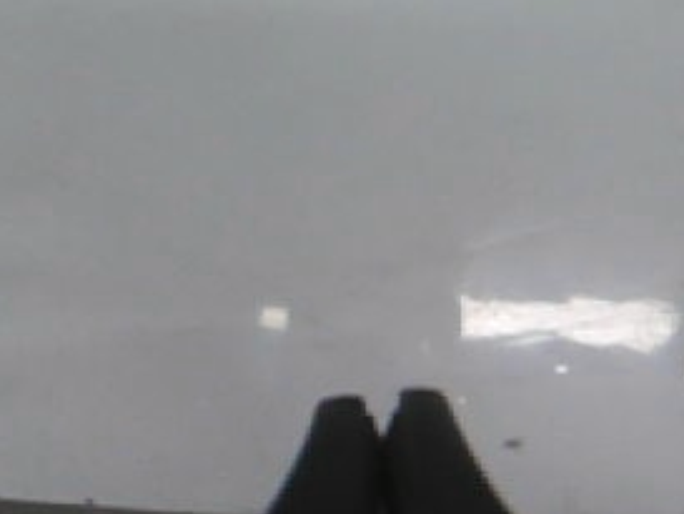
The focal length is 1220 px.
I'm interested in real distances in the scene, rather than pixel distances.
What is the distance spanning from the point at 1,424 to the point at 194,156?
0.047 metres

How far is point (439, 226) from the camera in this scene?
18.2 cm

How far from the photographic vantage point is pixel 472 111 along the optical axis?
0.181 m

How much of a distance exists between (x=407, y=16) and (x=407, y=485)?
0.334 feet

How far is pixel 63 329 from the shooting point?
0.597ft

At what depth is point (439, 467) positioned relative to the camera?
9.7 centimetres

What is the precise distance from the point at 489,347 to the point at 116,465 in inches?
2.21

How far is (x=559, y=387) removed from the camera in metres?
0.182

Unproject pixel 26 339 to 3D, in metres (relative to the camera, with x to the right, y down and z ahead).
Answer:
(-0.046, 0.012, 0.182)

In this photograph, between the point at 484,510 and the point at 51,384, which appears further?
the point at 51,384

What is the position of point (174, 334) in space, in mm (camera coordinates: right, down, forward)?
(-25, 11, 182)

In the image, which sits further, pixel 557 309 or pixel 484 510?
pixel 557 309

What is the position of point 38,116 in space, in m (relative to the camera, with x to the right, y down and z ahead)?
(-0.045, -0.021, 0.182)

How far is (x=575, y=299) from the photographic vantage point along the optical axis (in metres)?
0.182

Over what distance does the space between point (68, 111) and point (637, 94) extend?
0.085 m

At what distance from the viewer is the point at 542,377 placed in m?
0.182

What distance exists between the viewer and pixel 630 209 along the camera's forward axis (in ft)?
0.596

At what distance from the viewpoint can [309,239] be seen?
0.182 metres

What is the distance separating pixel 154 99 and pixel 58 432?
50 millimetres
